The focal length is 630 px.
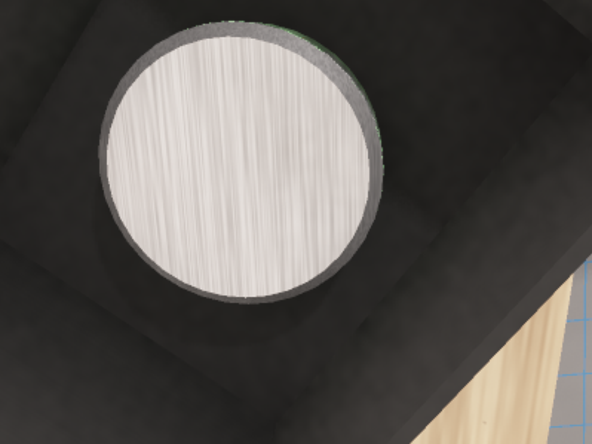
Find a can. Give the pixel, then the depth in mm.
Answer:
(242,161), 185 mm

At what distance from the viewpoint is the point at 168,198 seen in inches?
7.52

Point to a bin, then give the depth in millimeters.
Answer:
(181, 377), 237 millimeters

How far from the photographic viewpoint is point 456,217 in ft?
0.705

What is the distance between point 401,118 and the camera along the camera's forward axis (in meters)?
0.211

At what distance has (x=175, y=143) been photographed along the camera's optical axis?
0.186 meters

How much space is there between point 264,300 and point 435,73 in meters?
0.092

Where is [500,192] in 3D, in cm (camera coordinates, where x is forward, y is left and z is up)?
(19.2, -6.3, 0.9)

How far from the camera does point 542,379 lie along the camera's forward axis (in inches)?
9.29

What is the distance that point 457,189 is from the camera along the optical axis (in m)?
0.216

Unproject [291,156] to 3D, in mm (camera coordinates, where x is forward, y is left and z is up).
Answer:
(183, 1, 19)

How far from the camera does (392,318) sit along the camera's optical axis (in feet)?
0.676

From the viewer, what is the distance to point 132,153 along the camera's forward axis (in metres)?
0.188
